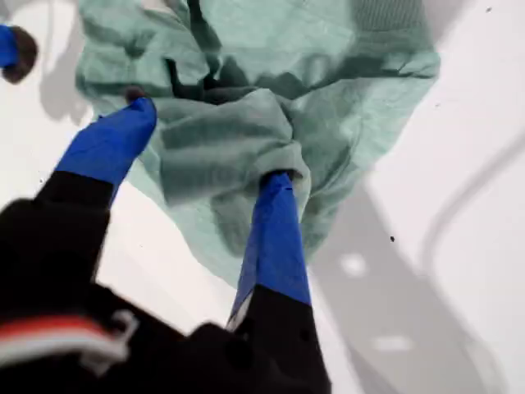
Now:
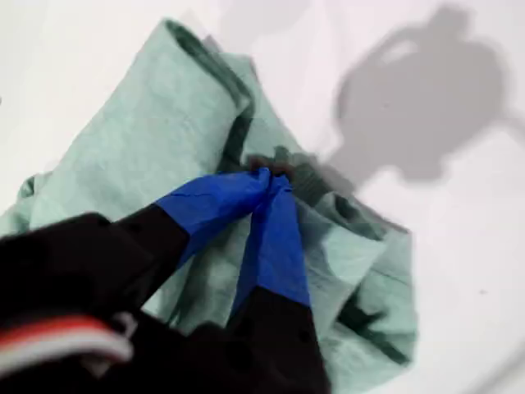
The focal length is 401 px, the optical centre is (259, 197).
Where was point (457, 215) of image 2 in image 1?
out of view
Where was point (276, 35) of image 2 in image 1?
out of view
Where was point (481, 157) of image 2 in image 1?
out of view
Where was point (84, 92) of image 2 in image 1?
out of view
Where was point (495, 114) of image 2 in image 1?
out of view
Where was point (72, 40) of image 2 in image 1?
out of view
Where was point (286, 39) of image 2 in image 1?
out of view
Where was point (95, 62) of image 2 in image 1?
out of view
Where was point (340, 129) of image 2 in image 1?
out of view
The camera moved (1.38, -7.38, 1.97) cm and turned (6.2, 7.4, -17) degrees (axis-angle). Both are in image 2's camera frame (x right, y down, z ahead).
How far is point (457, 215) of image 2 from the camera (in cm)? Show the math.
Same point in image 1: out of view, so can't triangulate
Depth ≈ 15.4 cm
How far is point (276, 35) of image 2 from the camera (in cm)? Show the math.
Same point in image 1: out of view, so can't triangulate
Depth ≈ 18.5 cm
